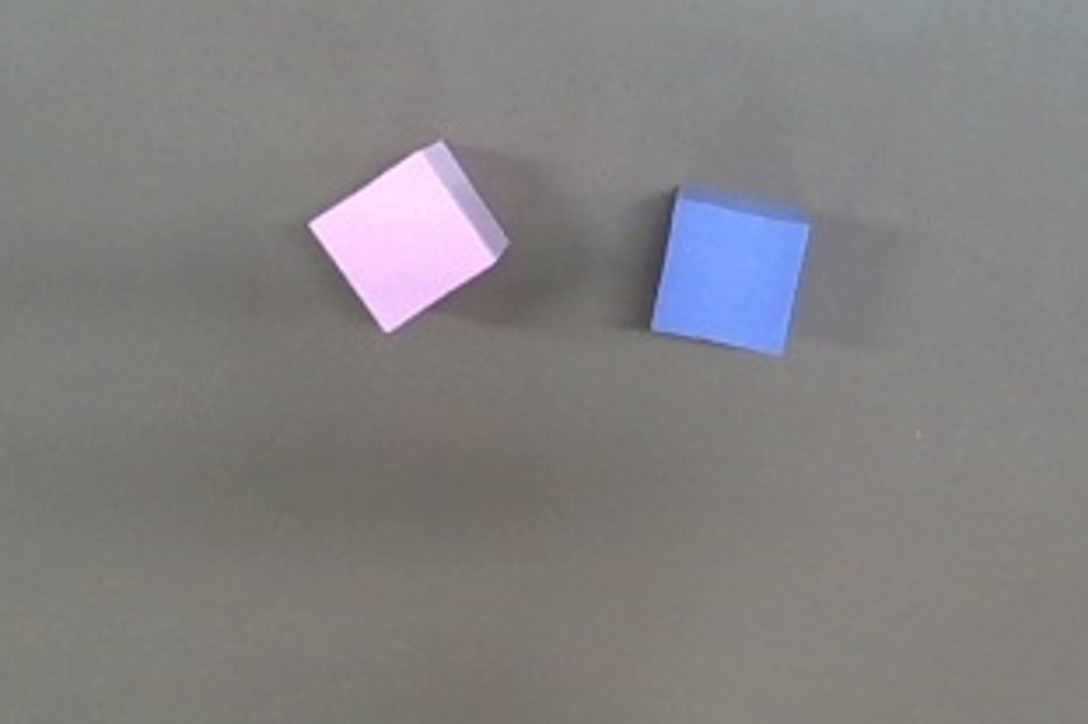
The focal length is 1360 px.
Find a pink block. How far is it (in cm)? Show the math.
Pixel: (414, 232)
Opposite edges: (348, 279), (476, 194)
Apparent size = √((476 - 348)² + (279 - 194)²) = 154 px
Real size ≈ 6.8 cm
Depth = focal length · real size / apparent size = 1360 · 6.8 / 154 = 60.1 cm
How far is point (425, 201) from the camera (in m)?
0.59
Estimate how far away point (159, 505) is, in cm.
69.6
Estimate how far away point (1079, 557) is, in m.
0.68
